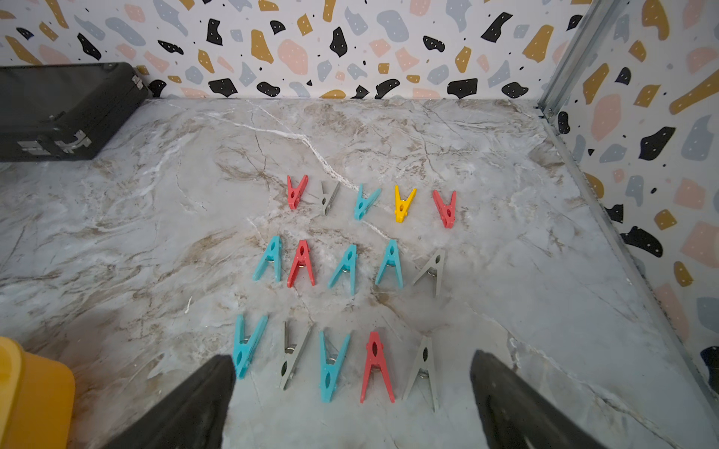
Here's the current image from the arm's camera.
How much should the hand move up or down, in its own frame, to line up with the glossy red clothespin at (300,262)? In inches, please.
Down: 3.3 inches.

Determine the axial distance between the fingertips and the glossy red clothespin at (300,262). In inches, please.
Approx. 7.2 inches.

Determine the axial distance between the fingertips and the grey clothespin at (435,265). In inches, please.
Approx. 6.7 inches.

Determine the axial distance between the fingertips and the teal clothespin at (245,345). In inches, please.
Approx. 4.2 inches.

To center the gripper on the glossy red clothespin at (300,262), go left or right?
Left.

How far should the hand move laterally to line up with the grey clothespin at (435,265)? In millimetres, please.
Right: 88 millimetres.

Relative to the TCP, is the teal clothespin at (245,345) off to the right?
No.

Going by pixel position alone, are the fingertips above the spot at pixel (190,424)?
Yes.

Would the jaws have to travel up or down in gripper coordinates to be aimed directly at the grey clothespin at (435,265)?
Down.

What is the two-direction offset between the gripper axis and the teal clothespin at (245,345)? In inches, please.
Left: 4.2 inches and down: 4.7 inches.

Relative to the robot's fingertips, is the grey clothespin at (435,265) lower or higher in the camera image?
Higher.

